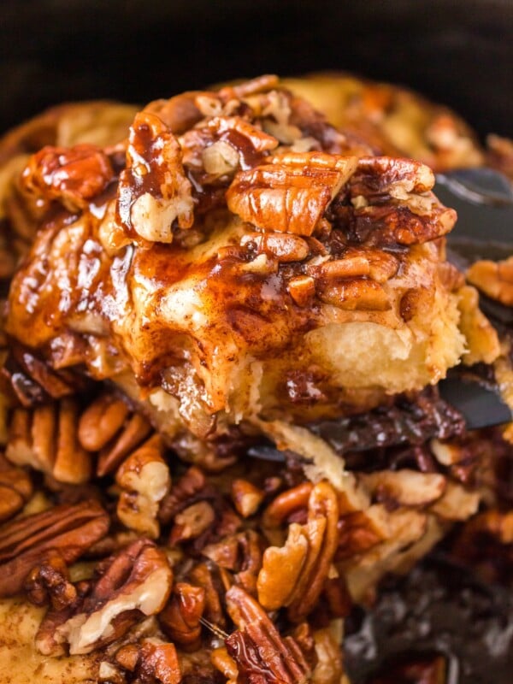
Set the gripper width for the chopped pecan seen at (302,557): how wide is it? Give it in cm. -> 1.2cm
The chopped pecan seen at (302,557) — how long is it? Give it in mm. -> 25mm
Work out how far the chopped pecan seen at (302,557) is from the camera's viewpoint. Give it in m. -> 0.217m
